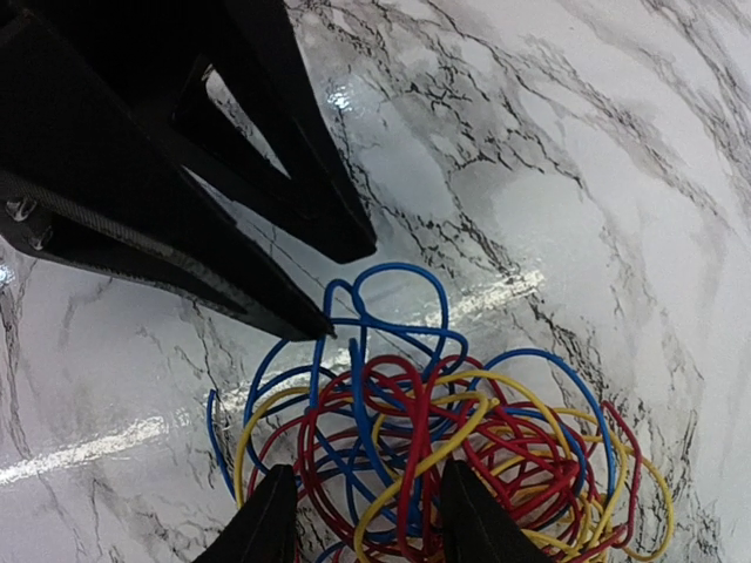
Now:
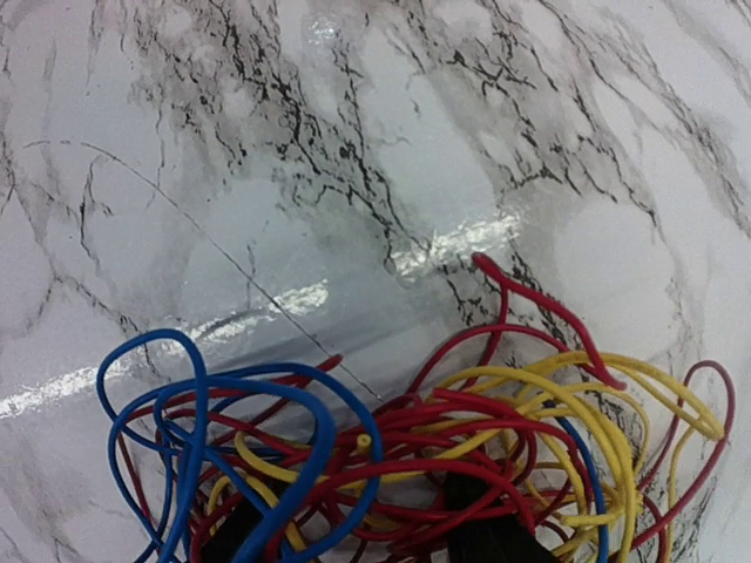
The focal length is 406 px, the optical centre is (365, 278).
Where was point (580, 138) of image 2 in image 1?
[509, 131]
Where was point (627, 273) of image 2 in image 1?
[559, 224]
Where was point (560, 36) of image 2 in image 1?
[491, 62]
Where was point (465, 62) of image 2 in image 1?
[418, 90]
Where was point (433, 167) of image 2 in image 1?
[397, 160]
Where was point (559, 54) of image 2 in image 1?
[490, 75]
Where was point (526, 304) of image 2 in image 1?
[474, 249]
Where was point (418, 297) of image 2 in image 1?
[391, 248]
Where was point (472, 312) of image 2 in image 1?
[432, 256]
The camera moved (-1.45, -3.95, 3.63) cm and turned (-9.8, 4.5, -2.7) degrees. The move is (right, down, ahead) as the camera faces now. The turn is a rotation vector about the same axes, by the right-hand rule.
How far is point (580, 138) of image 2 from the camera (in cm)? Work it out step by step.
Match in image 1: (509, 131)
Lens distortion: too large to triangulate
Depth by eye ≈ 10.4 cm
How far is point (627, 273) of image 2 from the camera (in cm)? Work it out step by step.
Match in image 1: (559, 224)
Lens distortion: too large to triangulate
Depth by eye ≈ 10.3 cm
